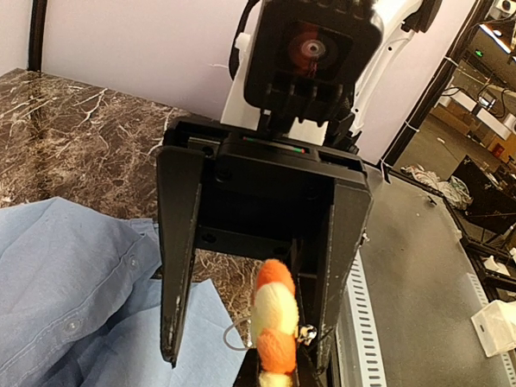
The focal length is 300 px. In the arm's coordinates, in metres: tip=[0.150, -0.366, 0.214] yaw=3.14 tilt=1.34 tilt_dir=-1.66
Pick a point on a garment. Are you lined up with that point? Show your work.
Garment: pixel (76, 297)
Where the gripper would land, going straight down: (269, 363)
Offset right in the picture ≈ -0.104 m
Offset up in the picture ≈ 0.052 m
Picture right, in the arm's axes = (cos(yaw), sin(yaw)) = (cos(3.14), sin(3.14)) = (-1.000, 0.002)
Picture up, in the arm's axes = (-sin(yaw), cos(yaw)) = (-0.002, -1.000)
Move = offset right × picture right + offset up × picture up = -0.104 × (-1.000, 0.002) + 0.052 × (-0.002, -1.000) = (0.104, -0.052) m
Target = tip + move = (0.150, -0.366) + (0.104, -0.052) = (0.254, -0.418) m
Distance to move = √(0.104² + (-0.052)²) = 0.116 m
Lined up (within 0.02 m)? 0.116 ≥ 0.02, so no
